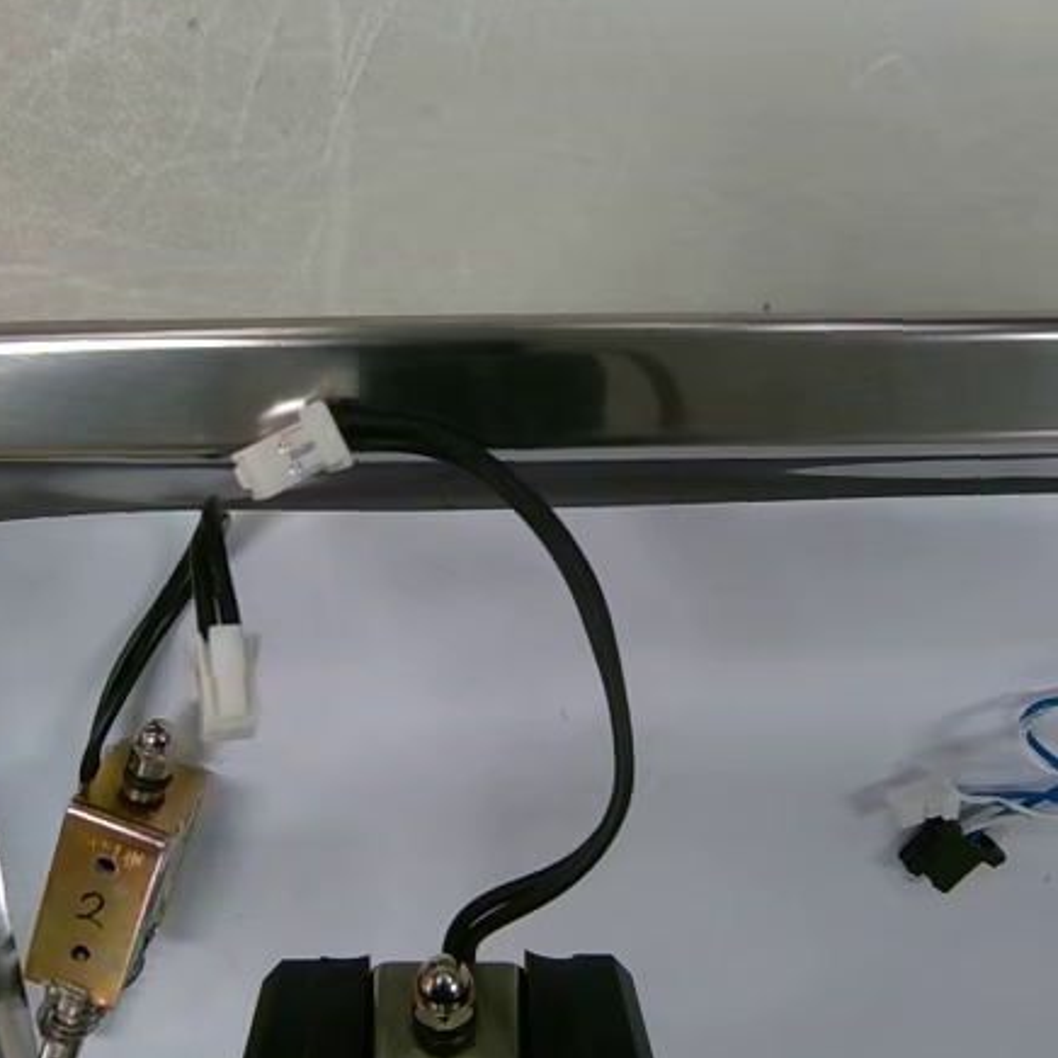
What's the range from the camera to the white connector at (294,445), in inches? Estimated at 3.4 inches.
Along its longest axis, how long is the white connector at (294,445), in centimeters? Probably 1.0 centimeters.
